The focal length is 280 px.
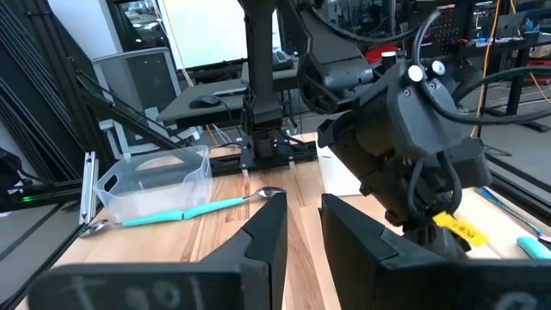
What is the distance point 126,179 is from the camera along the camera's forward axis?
59.1 cm

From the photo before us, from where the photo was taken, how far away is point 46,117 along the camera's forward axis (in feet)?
7.676

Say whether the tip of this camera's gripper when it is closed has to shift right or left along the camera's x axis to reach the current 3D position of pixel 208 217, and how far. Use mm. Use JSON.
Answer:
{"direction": "left", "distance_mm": 140}

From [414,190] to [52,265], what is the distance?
53.8 cm

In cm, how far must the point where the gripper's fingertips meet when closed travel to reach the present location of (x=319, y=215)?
36.5

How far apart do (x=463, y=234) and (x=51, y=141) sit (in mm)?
2956

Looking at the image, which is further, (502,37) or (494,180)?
(502,37)

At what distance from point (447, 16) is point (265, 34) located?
2035 mm

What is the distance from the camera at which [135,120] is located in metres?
0.589

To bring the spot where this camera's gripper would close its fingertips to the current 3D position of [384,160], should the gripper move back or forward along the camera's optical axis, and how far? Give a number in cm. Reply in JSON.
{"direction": "forward", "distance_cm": 16.7}

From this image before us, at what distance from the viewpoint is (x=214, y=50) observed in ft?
9.877

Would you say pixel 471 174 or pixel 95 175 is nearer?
pixel 471 174

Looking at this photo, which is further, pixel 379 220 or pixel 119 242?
pixel 119 242

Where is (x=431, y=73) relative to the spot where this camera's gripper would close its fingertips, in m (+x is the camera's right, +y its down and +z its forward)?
(0.112, -0.084, 0.116)

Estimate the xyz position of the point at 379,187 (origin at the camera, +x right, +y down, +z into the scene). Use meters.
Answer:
(0.102, 0.034, 0.290)

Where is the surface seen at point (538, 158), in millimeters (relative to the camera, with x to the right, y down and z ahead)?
(1900, 27, 2037)

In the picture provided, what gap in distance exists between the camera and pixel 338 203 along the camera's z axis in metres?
0.093

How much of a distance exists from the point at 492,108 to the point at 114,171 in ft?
11.602

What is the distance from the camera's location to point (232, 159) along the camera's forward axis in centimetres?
68.0

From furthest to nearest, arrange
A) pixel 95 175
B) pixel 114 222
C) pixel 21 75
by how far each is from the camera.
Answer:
pixel 21 75, pixel 95 175, pixel 114 222

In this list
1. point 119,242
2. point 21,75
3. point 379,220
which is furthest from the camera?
point 21,75

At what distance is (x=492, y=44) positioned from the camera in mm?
2088

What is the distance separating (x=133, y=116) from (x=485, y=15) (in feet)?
8.266

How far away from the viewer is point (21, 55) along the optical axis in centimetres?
221.3

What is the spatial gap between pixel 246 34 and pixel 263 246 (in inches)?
18.77

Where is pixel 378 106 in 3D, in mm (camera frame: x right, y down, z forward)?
(83, -41, 238)

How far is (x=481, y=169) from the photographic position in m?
0.254
